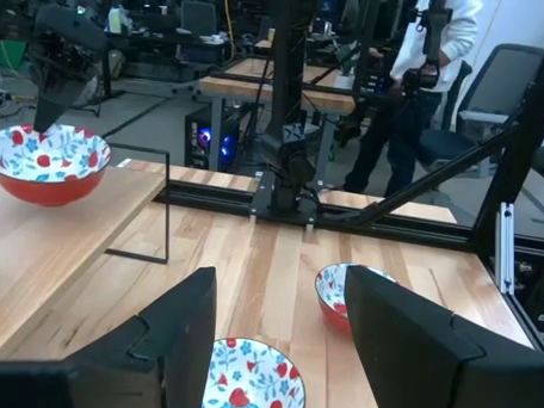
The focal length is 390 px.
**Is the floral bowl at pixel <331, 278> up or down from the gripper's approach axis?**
down

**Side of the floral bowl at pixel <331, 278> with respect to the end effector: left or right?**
right

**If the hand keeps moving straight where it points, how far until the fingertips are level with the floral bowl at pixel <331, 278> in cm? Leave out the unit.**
37

